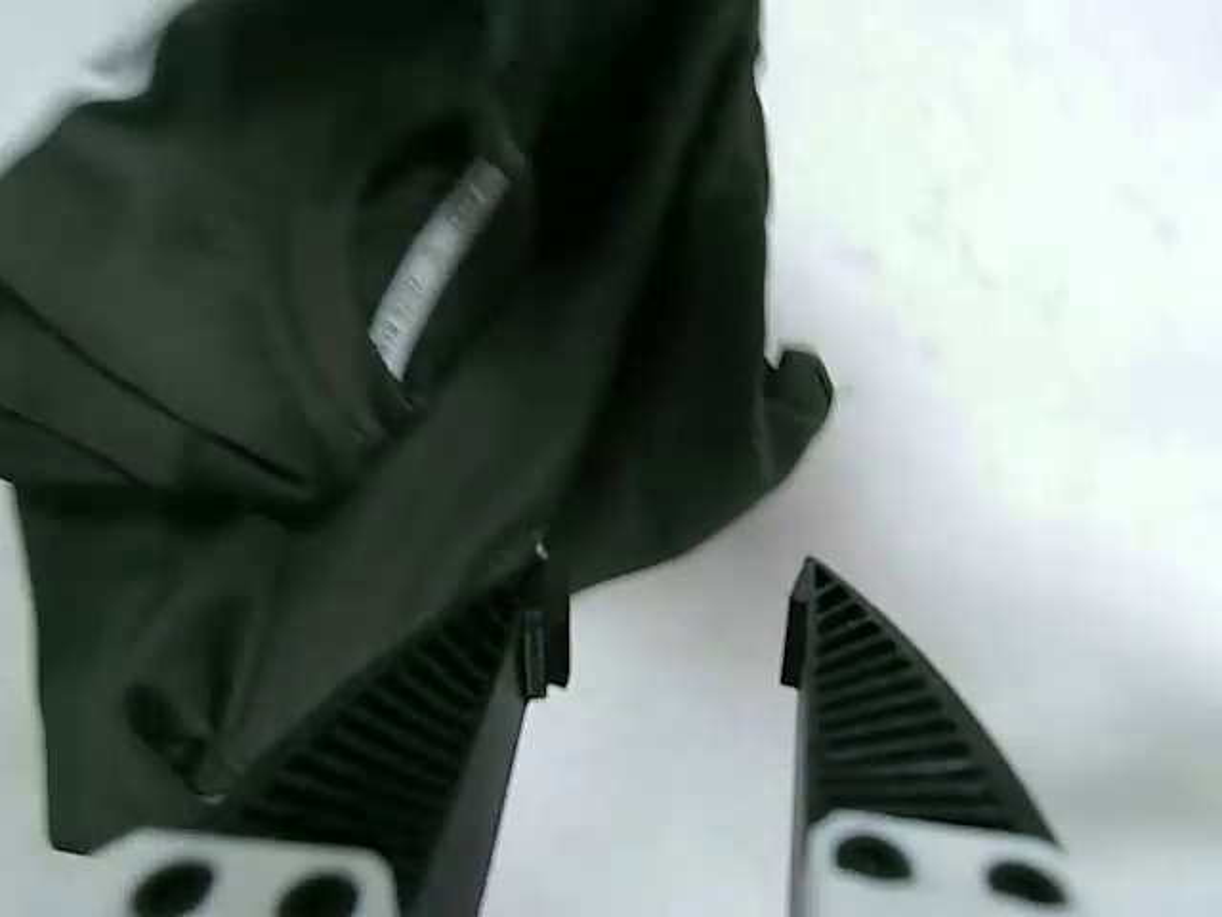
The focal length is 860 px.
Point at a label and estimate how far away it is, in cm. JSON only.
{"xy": [438, 268], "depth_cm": 24.0}
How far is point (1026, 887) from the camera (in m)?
0.073
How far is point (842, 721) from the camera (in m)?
0.095
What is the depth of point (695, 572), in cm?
26.2
